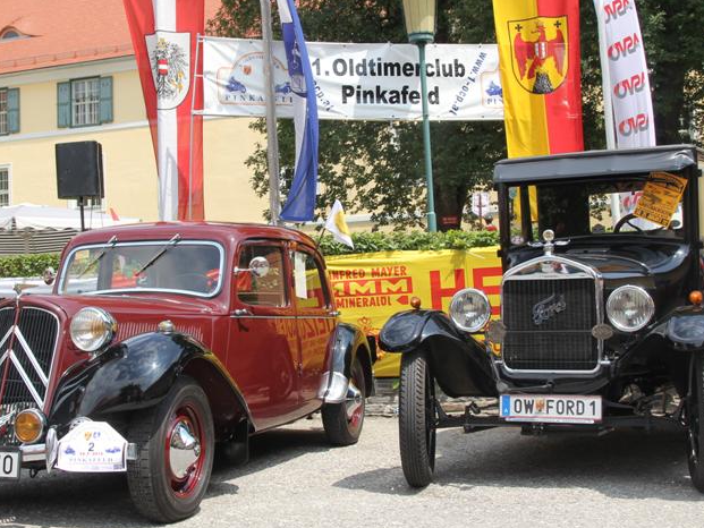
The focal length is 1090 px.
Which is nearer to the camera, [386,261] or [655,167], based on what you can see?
[655,167]

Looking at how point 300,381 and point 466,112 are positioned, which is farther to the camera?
point 466,112

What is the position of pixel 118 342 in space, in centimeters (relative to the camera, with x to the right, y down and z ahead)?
(-135, 46, 629)

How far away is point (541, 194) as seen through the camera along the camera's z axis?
8435mm

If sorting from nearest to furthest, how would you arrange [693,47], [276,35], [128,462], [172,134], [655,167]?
[128,462] < [655,167] < [172,134] < [693,47] < [276,35]

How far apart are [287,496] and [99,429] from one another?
5.20 ft

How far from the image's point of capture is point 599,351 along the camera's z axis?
23.3 feet

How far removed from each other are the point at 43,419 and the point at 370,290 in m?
6.75

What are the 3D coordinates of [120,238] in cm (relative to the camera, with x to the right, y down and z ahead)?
(-164, -18, 765)

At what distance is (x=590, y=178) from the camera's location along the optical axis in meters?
8.19

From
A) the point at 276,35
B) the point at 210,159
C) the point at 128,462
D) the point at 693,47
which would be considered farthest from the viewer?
the point at 210,159

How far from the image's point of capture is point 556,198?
843 cm

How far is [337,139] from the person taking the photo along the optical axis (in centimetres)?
2266

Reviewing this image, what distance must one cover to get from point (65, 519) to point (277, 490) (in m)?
1.44

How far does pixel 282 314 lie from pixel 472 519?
2.39m

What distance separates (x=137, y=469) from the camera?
5956mm

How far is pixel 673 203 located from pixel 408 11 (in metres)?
5.25

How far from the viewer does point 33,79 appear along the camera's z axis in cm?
4025

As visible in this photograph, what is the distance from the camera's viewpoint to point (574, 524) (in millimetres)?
6028

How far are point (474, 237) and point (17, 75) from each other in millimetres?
32128

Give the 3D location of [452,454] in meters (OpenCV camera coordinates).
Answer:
(0.77, 1.47, 8.50)

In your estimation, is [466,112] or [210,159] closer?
[466,112]

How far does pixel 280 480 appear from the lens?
7.52 m
